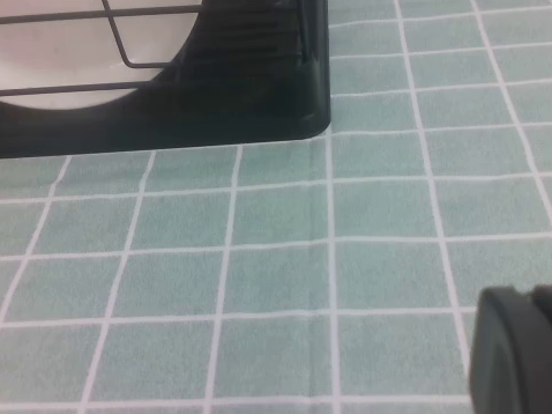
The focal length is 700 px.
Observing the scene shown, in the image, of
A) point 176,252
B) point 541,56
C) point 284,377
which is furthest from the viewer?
point 541,56

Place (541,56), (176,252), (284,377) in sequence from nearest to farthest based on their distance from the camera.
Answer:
(284,377)
(176,252)
(541,56)

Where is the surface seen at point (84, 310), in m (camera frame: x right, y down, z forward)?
(-0.080, 0.043, 0.292)

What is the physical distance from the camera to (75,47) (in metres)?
0.38

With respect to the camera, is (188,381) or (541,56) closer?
(188,381)

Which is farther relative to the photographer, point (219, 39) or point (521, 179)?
point (219, 39)

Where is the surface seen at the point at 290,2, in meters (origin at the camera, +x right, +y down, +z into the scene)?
(0.008, -0.108, 0.369)

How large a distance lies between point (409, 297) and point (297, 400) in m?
0.06

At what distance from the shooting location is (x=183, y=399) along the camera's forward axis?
9.92 inches

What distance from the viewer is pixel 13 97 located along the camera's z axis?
1.235ft

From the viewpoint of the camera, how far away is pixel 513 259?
0.29 metres

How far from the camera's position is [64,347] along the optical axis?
0.28 m

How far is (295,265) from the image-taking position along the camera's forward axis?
29.8 cm

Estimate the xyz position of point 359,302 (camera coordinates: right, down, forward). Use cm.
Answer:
(3.3, 3.8, 27.8)

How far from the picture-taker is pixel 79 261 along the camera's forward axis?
31.5 centimetres

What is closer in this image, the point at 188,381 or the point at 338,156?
the point at 188,381

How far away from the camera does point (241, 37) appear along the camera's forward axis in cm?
40.2

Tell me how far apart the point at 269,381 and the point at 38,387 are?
8.8cm

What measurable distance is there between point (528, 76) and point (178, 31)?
189mm

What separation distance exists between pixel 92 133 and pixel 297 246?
0.14 metres

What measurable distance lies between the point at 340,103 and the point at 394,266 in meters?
0.12

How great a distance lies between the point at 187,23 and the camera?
36.3cm

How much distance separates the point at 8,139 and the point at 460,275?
0.25 m
